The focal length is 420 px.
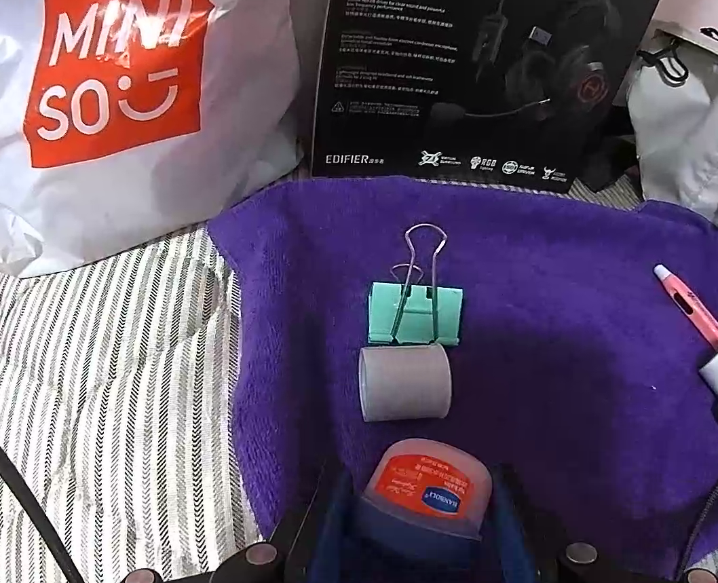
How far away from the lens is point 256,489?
110 millimetres

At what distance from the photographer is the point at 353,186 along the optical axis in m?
0.216

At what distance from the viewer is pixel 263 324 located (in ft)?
0.504

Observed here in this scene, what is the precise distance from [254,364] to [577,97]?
0.272 metres

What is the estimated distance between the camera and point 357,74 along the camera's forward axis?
23.0 centimetres

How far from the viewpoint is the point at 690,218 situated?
250 mm

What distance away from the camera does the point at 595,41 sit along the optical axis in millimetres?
211

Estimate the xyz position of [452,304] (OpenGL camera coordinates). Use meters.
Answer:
(0.042, -0.006, -0.186)

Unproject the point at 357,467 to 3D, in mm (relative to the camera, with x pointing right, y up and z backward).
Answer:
(-1, -66, -147)

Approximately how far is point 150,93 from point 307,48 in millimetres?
115

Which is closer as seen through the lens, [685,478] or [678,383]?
[685,478]

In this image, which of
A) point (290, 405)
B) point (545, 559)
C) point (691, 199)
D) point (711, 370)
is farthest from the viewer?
point (691, 199)

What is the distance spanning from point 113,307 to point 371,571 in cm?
18.4

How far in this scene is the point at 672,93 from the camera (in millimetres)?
249

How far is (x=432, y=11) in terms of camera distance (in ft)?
0.658

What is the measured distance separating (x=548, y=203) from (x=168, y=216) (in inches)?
8.65

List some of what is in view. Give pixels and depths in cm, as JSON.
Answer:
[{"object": "small jar", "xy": [426, 497], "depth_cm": 9.5}, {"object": "green binder clip", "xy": [417, 313], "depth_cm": 18.5}, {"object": "pink pen", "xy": [690, 303], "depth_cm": 22.2}, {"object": "purple towel", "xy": [562, 318], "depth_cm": 20.9}]

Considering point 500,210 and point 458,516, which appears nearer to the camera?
point 458,516
